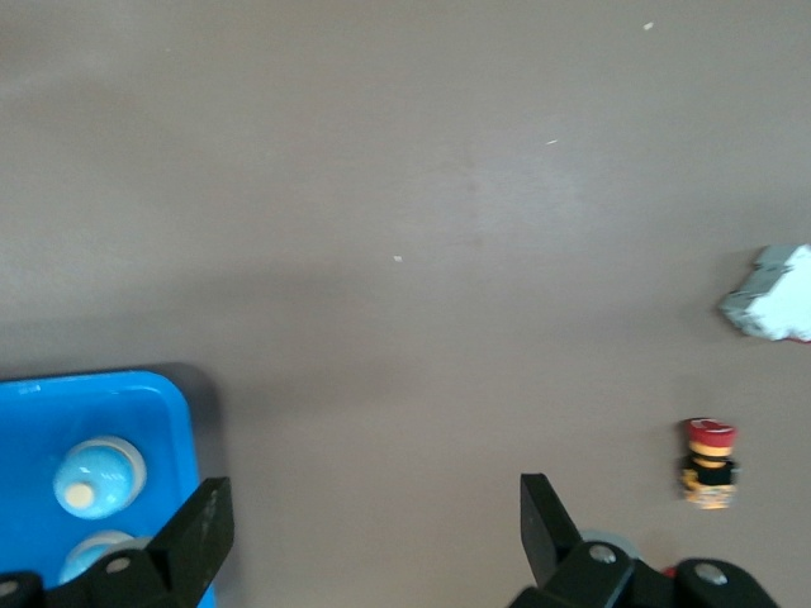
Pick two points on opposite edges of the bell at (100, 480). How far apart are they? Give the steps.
True size ≈ 6.1 cm
Opposite edges: (82, 444), (116, 511)
Size in pixels = √((116 − 82)² + (511 − 444)²) = 75 px
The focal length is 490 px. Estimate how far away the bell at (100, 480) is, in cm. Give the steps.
Depth = focal length × true size ÷ size in pixels = 490 × 6.1 ÷ 75 = 39.9 cm
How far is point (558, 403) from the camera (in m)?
0.452
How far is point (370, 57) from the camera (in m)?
0.403
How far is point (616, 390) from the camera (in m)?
0.455
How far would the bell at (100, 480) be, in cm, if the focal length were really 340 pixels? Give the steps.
Depth = focal length × true size ÷ size in pixels = 340 × 6.1 ÷ 75 = 27.7 cm
